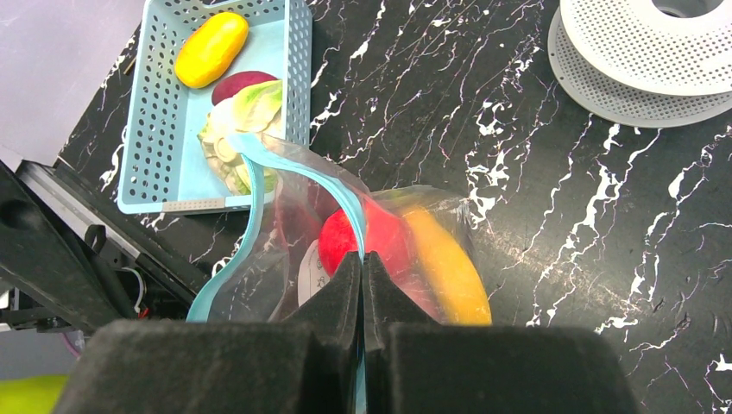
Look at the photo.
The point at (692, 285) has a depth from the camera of 33 cm.
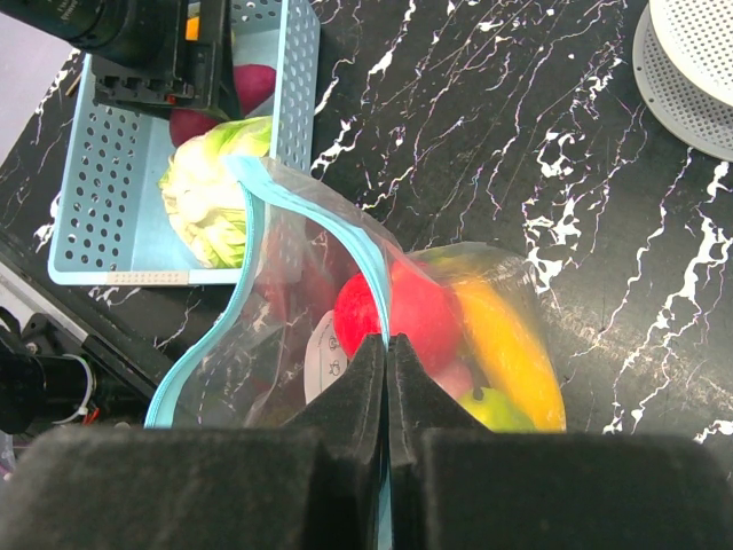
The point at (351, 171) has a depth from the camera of 46 cm.
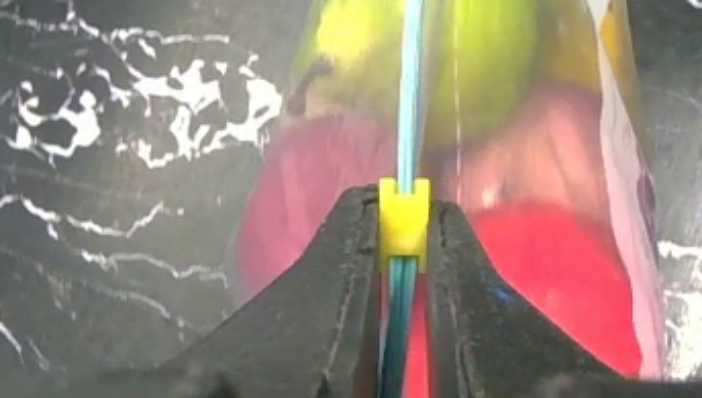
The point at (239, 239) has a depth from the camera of 38 cm.
